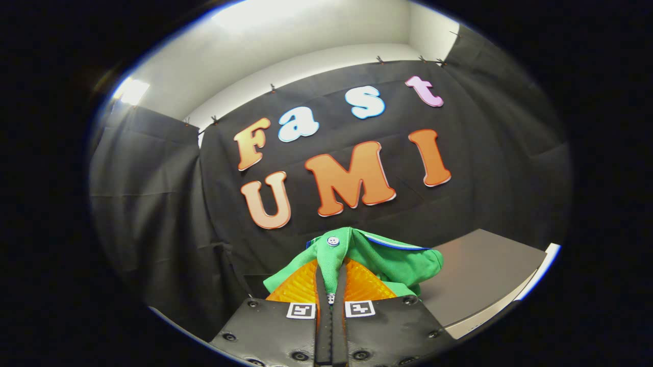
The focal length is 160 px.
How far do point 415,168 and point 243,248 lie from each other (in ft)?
3.74

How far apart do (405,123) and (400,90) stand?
286 mm

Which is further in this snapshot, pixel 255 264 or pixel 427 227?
pixel 255 264

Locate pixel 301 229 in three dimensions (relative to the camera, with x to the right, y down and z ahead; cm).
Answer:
(-15.4, 26.2, 82.6)

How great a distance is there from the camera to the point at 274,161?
0.88 m

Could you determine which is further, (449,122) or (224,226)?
(224,226)

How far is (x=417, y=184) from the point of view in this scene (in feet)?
2.41

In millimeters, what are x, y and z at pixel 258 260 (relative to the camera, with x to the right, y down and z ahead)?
(-460, 538, 865)

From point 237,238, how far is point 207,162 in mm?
668

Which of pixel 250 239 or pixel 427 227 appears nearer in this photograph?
pixel 427 227

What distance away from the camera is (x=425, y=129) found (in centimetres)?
73.7

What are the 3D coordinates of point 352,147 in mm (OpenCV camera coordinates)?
(106, -222, 803)

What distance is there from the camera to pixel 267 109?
0.94 meters

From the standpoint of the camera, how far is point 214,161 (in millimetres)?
944

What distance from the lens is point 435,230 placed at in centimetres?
69.7

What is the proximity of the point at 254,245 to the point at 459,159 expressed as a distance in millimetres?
1332

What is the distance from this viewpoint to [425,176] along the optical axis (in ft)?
2.39

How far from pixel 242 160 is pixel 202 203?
0.45m

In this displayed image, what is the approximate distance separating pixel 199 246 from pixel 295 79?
59.69 inches

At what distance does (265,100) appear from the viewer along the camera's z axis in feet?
3.11

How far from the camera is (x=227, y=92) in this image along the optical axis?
4.155ft
